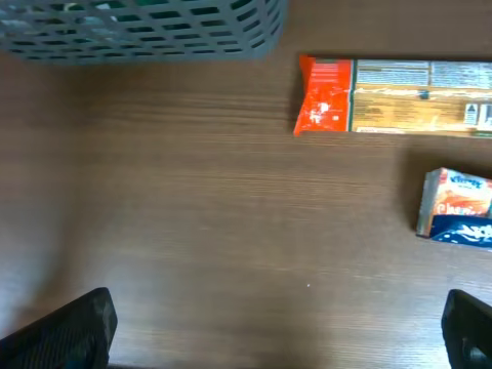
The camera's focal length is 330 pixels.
Prompt: If rows were numbered upward starting from the bottom edge, which of the multicoloured tissue pack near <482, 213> or the orange pasta packet near <463, 98> would be in a higher-numbered row?
Response: the orange pasta packet

Prompt: Which side should I shove the multicoloured tissue pack from, right or left, so it slides out of the frame across the closer side edge?
Response: left

Prompt: Was the camera aimed too far left to have the multicoloured tissue pack centred?
Response: yes

